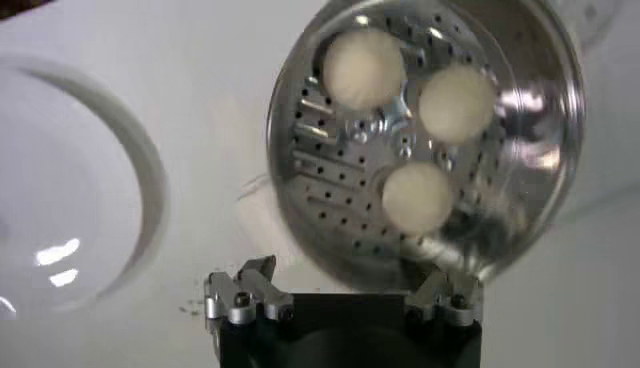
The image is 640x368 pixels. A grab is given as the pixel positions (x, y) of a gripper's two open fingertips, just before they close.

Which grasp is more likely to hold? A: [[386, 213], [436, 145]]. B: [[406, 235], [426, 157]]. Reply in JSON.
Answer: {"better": "B", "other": "slips"}

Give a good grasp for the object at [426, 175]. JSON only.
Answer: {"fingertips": [[391, 231], [436, 159]]}

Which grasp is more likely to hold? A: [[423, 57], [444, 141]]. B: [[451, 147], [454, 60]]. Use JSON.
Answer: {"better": "B", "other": "slips"}

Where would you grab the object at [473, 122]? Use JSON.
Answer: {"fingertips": [[449, 148], [453, 59]]}

